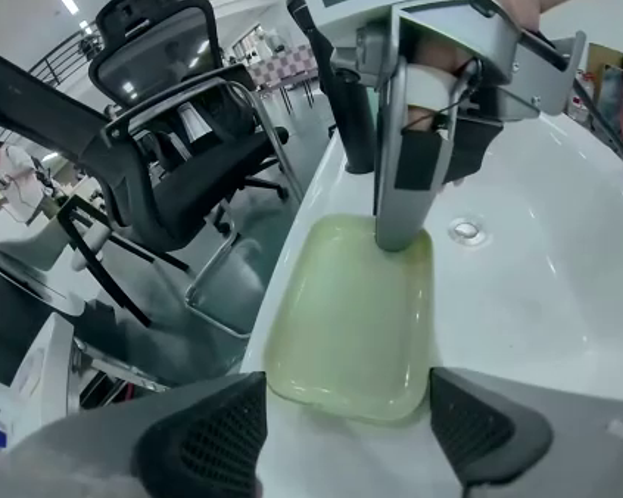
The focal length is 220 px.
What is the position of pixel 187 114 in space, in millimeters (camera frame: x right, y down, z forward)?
(-511, -542, 786)

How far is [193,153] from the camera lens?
2.815 feet

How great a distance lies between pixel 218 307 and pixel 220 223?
550mm

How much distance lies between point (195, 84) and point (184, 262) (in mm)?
1032

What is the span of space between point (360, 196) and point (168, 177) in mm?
774

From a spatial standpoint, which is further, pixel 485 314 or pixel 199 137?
pixel 199 137

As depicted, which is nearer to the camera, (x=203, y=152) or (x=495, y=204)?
(x=495, y=204)

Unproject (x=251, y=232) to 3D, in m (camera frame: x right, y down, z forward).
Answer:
(-0.306, -0.086, 1.119)

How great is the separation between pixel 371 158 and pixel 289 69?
7.396 feet

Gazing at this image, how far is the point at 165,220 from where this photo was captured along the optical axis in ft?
1.36

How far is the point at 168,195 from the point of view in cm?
54.0

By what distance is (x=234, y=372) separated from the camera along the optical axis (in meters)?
0.65

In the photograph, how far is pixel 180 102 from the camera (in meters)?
0.37

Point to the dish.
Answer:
(352, 317)

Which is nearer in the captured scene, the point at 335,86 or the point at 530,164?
the point at 335,86

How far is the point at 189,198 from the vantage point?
46.1cm

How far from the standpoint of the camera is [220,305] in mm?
842

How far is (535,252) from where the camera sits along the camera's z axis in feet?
0.62
